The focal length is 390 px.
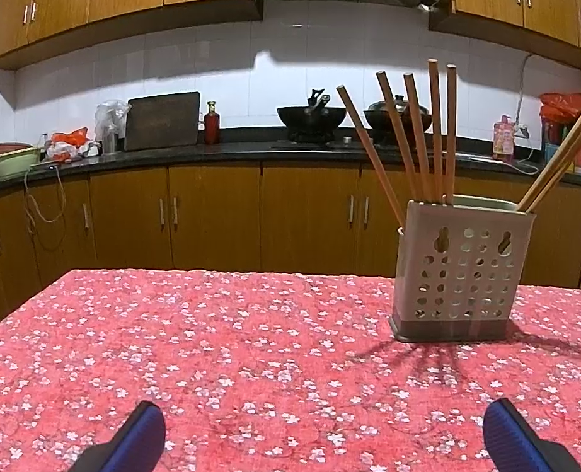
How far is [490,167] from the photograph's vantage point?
57.21 inches

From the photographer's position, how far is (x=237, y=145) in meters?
1.794

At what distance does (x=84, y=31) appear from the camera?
1.635m

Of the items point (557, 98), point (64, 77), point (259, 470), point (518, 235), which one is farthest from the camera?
point (64, 77)

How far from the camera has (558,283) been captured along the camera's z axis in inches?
61.35

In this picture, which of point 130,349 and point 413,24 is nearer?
point 130,349

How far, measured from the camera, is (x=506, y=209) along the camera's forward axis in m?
0.373

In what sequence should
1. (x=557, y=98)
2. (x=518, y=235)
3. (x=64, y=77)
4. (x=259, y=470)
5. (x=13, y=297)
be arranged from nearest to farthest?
(x=259, y=470) < (x=518, y=235) < (x=13, y=297) < (x=557, y=98) < (x=64, y=77)

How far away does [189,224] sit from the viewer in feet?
5.095

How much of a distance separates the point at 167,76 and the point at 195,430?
6.871 feet

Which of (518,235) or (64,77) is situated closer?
(518,235)

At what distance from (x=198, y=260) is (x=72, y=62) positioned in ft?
5.196

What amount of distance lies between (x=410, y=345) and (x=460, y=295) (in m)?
0.072

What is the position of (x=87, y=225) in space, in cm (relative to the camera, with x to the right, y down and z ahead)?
(-90.4, -7.7, 156.0)

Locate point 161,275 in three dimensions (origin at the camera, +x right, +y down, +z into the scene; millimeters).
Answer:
(-191, 53, 550)

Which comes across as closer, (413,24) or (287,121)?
(287,121)

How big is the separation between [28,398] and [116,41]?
225.0 cm

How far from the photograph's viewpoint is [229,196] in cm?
152.3

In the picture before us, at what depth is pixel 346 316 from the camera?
16.84 inches

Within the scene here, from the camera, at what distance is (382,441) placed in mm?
236

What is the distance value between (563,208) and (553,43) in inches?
37.21

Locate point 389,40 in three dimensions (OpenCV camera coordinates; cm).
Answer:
(50.0, -108.2, 187.2)

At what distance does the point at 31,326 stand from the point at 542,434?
543mm
